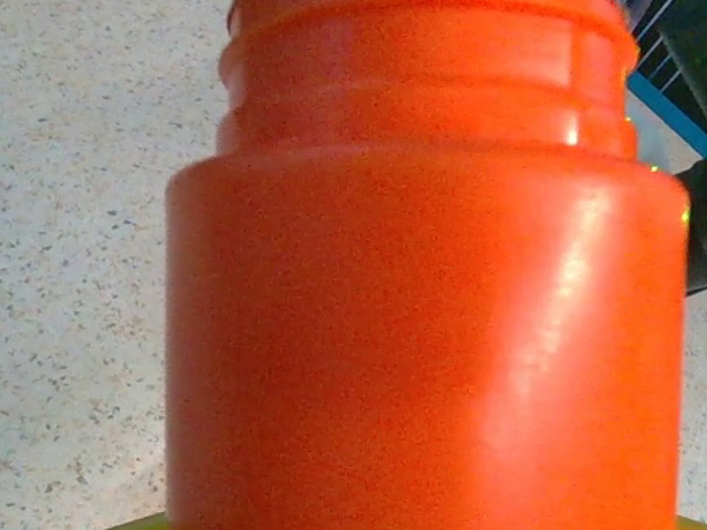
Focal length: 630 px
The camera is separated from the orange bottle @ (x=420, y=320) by 4.4 cm.
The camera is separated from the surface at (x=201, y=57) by 43.2 cm.
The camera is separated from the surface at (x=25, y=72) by 37.5 cm.
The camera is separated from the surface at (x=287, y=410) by 4.6 cm.
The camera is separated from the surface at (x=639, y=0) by 63.5 cm.
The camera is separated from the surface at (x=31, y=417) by 27.1 cm.
